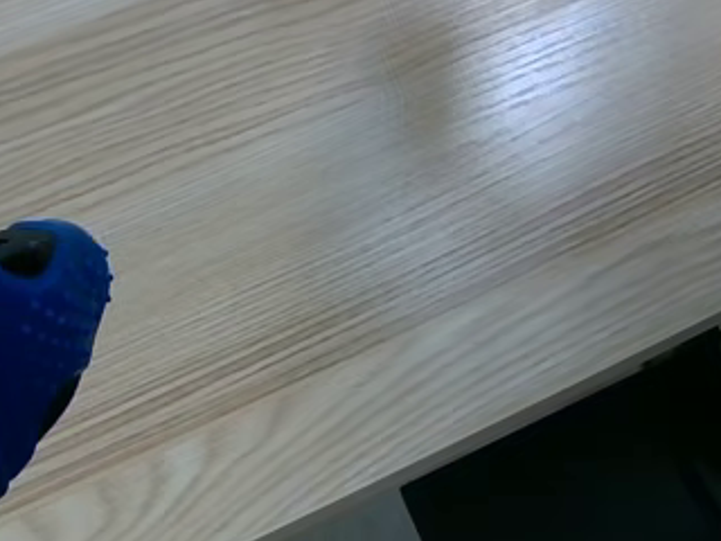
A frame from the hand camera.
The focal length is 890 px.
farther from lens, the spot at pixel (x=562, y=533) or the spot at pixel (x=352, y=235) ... spot at pixel (x=562, y=533)
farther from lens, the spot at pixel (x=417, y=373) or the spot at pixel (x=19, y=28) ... spot at pixel (x=19, y=28)
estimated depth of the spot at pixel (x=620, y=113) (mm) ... 295
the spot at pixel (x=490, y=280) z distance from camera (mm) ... 276
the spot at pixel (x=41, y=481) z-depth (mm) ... 263
